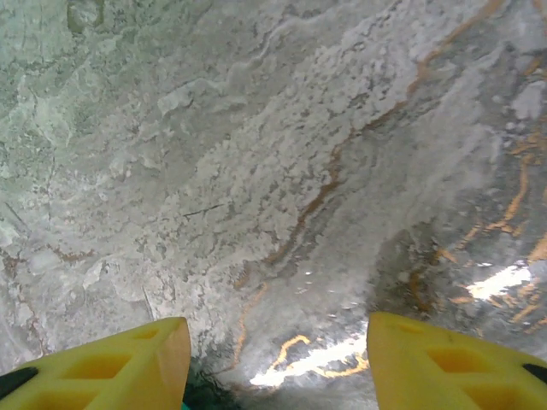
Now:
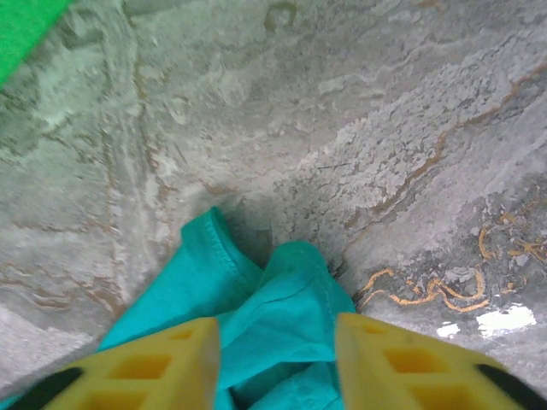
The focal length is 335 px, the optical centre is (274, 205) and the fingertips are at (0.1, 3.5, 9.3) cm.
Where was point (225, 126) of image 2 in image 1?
[58, 174]
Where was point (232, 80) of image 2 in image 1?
[50, 111]
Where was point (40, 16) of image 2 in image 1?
out of view
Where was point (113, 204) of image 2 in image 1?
out of view
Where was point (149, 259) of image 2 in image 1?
[18, 347]
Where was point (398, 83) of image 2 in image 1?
[261, 84]
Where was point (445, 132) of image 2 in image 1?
[338, 146]
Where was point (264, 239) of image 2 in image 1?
[142, 311]
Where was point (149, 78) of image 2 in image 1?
out of view
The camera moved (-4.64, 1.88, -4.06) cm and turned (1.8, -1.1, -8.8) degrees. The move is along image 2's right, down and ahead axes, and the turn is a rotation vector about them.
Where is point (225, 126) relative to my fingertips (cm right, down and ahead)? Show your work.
In image 1: (58, 174)
Lens distortion: small
Without the rotation = (58, 174) rotated by (-1.8, 1.1, 8.8) degrees = (74, 153)
Shift in x = 74 − 225 = -151 px
Pixels from centre = 74 − 274 = -200 px
Depth = (focal length × move right − pixels from centre × move ahead) ÷ shift = (335 × (-4.64) − (-200) × (-4.06)) ÷ (-151) = (-1554.4 − 812) ÷ (-151) = -2366.4 ÷ (-151) = 15.7 cm
Right of the camera = (x − centre x) × depth ÷ focal length = (225 − 274) × 15.7 ÷ 335 = -2.3 cm
Down from the camera = (y − centre y) × depth ÷ focal length = (126 − 205) × 15.7 ÷ 335 = -3.7 cm
From the fingertips = (right, down, depth) − fingertips = (-2.3, -3.7, 15.7) − (0.1, 3.5, 9.3) = (-2.4, -7.2, 6.4) cm
Between the fingers? no
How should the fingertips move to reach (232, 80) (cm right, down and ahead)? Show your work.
In image 1: (50, 111)
Lens distortion: small
Without the rotation = (50, 111) rotated by (-1.8, 1.1, 8.8) degrees = (77, 91)
Shift in x = 77 − 232 = -155 px
Pixels from centre = 77 − 274 = -197 px
Depth = (focal length × move right − pixels from centre × move ahead) ÷ shift = (335 × (-4.64) − (-197) × (-4.06)) ÷ (-155) = (-1554.4 − 799.82) ÷ (-155) = -2354.22 ÷ (-155) = 15.2 cm
Right of the camera = (x − centre x) × depth ÷ focal length = (232 − 274) × 15.2 ÷ 335 = -1.9 cm
Down from the camera = (y − centre y) × depth ÷ focal length = (80 − 205) × 15.2 ÷ 335 = -5.7 cm
From the fingertips = (right, down, depth) − fingertips = (-1.9, -5.7, 15.2) − (0.1, 3.5, 9.3) = (-2.0, -9.2, 5.9) cm
Between the fingers? no
